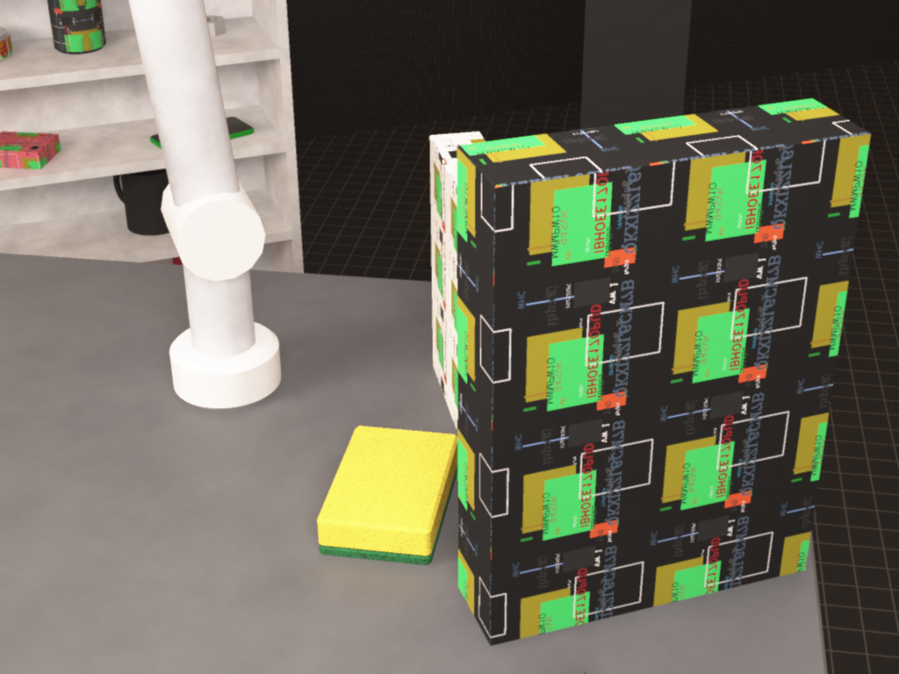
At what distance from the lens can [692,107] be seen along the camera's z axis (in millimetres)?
3509

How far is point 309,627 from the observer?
0.77 m

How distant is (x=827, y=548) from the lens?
1955mm

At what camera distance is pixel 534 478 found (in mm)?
712

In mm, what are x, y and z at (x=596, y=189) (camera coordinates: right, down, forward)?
(68, -68, 643)

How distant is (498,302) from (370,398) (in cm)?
34.1

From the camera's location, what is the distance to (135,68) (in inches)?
77.32

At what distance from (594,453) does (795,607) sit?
6.52 inches

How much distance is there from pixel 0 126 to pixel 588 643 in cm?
162.4

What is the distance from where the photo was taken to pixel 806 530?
796 mm

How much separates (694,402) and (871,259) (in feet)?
7.07

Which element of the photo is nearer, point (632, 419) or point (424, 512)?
point (632, 419)

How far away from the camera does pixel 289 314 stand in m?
1.09

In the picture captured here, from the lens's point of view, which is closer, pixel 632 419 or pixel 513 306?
pixel 513 306

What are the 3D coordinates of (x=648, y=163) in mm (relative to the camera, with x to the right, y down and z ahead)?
(92, -80, 647)

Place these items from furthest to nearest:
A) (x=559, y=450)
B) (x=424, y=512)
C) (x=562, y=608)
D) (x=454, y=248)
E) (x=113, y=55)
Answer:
(x=113, y=55) → (x=454, y=248) → (x=424, y=512) → (x=562, y=608) → (x=559, y=450)

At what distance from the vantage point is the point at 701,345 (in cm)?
70.7

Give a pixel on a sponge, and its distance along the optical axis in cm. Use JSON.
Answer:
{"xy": [390, 496], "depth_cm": 83.5}
